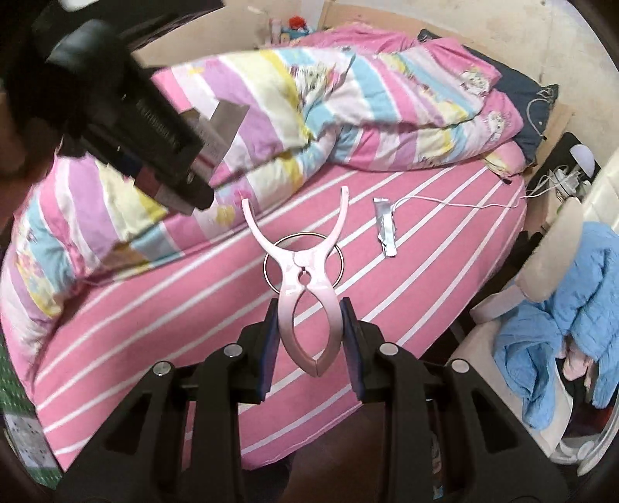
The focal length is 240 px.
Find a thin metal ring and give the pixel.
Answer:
[304, 265]

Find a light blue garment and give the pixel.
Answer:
(569, 302)

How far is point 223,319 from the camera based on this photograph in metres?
0.35

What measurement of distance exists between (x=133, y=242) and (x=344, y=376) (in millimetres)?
405

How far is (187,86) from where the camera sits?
0.34 metres

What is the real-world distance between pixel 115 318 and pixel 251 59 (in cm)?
58.9

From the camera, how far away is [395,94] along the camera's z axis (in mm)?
410

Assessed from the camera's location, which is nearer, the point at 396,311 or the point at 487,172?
the point at 396,311

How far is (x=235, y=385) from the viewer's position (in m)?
0.07

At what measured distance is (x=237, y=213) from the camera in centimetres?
40.3

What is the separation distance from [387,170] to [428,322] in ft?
1.16

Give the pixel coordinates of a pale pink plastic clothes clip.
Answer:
(306, 286)

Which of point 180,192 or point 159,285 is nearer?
point 180,192

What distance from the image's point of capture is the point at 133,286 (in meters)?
0.37

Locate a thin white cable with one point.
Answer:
(457, 203)

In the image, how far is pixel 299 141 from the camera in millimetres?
419

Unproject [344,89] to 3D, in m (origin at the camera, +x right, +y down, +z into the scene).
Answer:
(0.069, -0.329, 0.413)

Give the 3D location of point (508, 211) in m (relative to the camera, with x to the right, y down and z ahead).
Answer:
(0.552, -0.102, 0.489)

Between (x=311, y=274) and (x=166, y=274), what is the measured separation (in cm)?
38.8

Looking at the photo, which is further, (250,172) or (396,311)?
(250,172)

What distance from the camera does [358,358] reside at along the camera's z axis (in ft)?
0.25
